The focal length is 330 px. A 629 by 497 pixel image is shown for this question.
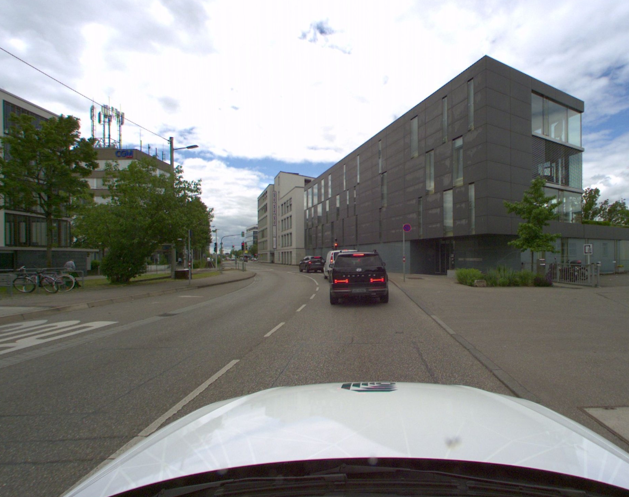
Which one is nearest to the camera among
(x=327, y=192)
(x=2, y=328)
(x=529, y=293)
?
(x=2, y=328)

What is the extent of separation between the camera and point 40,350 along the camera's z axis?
687 centimetres

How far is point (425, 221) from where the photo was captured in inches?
941

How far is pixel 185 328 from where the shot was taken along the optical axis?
8.12 m

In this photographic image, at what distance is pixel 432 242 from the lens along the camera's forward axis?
26.8 meters

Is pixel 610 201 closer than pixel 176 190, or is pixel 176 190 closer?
pixel 176 190

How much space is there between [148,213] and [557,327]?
17.7m

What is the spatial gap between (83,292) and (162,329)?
9391 mm

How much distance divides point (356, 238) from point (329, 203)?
10036 mm

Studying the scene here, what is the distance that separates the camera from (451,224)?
846 inches

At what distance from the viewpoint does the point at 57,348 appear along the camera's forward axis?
277 inches

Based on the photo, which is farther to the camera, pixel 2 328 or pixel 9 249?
pixel 9 249

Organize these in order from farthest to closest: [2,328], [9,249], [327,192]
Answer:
[327,192]
[9,249]
[2,328]

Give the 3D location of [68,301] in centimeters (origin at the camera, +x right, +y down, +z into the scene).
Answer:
(-785, 174, 1213)

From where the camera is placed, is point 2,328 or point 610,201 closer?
point 2,328

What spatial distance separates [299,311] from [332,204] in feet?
115

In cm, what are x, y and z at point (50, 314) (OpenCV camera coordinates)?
(-724, 184, 1050)

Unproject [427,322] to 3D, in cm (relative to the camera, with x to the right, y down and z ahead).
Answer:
(258, 165, 718)

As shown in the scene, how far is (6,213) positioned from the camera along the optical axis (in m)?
28.0

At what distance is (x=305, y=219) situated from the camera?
209 feet

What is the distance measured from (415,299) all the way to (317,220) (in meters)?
40.0

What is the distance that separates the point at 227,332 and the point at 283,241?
6871 centimetres

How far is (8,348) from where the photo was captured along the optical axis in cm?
701
